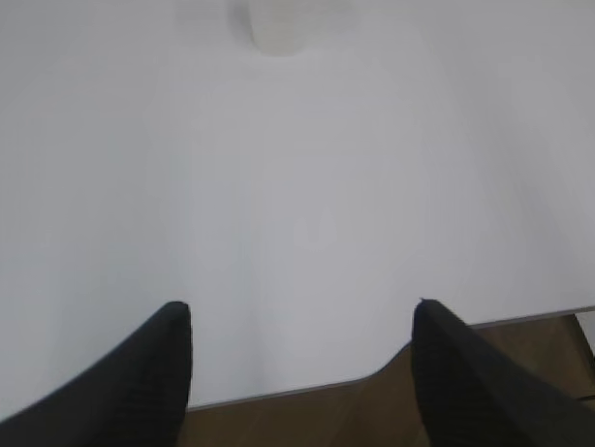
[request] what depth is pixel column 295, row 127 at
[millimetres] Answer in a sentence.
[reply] Pixel column 295, row 127 sits 420 mm from the camera.
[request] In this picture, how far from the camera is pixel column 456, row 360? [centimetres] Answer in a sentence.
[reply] Pixel column 456, row 360 lies at roughly 9.2 cm from the camera.
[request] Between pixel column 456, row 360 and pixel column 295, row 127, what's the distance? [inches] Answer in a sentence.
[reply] Measured in 3D, the distance from pixel column 456, row 360 to pixel column 295, row 127 is 13.7 in.
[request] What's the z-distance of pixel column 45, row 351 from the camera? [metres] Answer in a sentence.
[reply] The depth of pixel column 45, row 351 is 0.319 m.
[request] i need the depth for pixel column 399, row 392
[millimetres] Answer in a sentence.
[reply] Measured from the camera, pixel column 399, row 392 is 317 mm away.
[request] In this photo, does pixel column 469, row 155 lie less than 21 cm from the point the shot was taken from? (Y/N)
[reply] N
